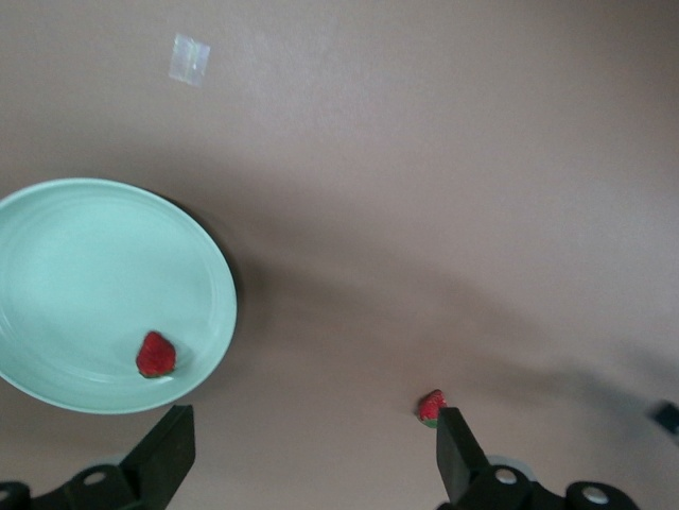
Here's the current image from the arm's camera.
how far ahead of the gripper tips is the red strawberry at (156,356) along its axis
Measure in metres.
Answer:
Estimated 0.169 m.
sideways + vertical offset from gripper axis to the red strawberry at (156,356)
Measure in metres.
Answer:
You'd move 0.143 m to the left and 0.032 m down.
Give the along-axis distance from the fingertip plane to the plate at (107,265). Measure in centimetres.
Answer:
About 16.8 cm, forward only.
